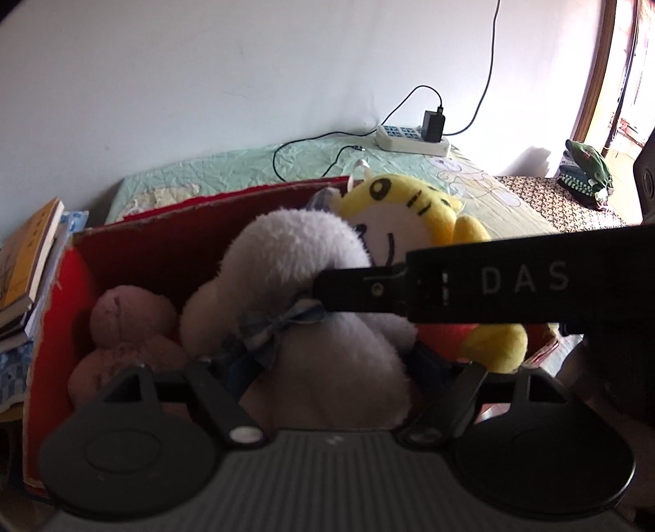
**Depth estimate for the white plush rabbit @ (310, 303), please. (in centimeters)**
11.9

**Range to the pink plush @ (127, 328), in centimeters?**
16.1

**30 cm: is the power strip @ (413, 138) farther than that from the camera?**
Yes.

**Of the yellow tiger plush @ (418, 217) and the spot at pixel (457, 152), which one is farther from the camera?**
spot at pixel (457, 152)

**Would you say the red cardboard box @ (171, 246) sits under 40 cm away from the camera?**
Yes.

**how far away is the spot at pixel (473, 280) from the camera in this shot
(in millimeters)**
65

